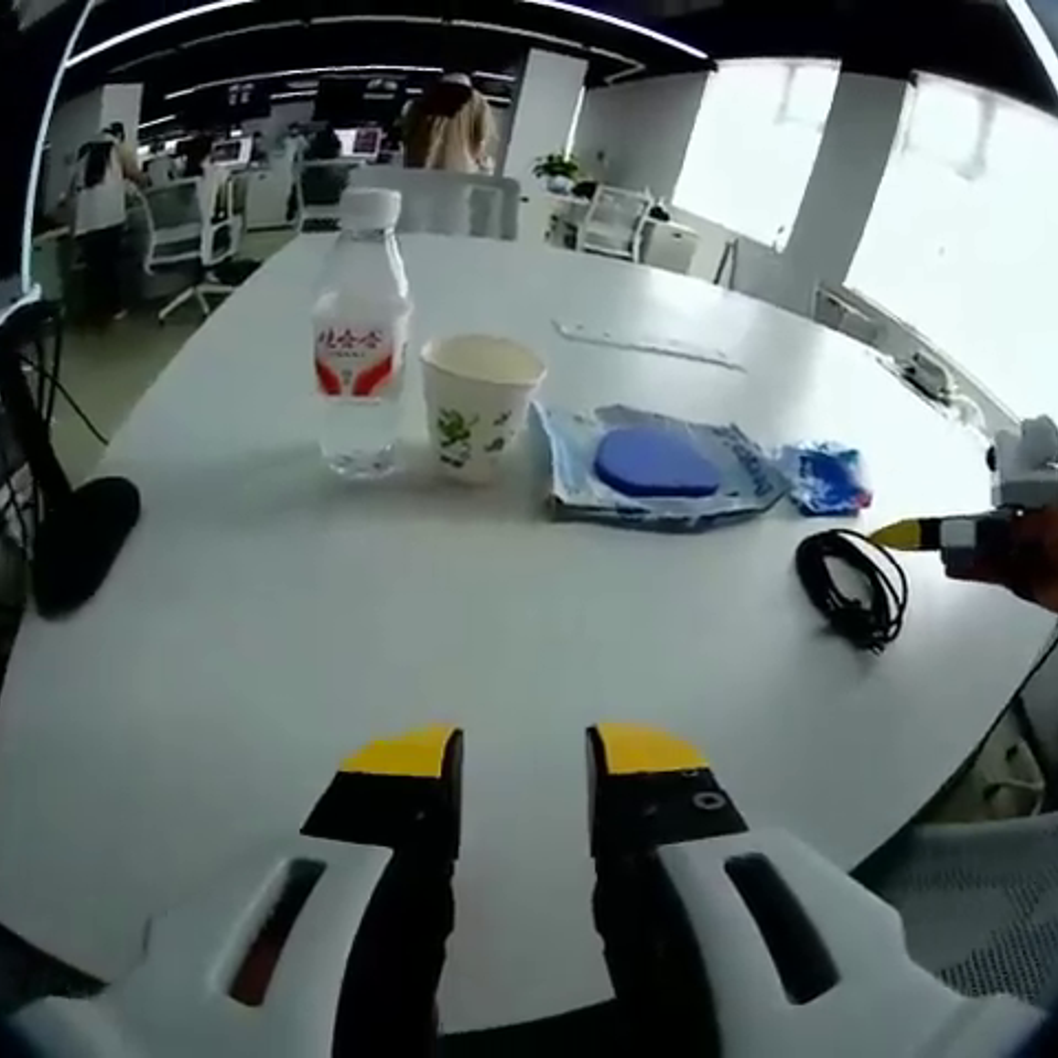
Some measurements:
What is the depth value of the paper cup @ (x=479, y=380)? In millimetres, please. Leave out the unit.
238
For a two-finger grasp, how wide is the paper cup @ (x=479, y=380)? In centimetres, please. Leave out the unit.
5.8
